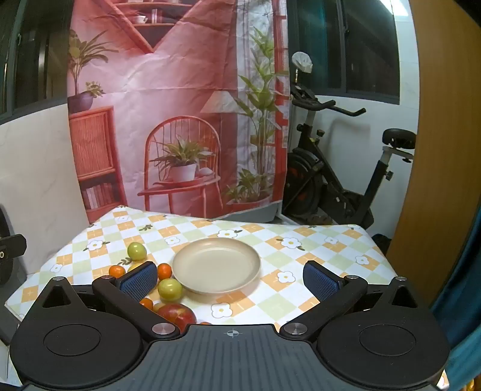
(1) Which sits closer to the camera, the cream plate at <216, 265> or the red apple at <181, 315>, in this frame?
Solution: The red apple
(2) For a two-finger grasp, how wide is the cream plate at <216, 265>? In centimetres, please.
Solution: Approximately 19.4 centimetres
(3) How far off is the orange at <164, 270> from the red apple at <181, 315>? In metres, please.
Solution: Approximately 0.151 metres
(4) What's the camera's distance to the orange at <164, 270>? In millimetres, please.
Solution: Approximately 448 millimetres
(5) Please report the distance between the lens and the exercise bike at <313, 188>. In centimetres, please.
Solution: Approximately 143.1 centimetres
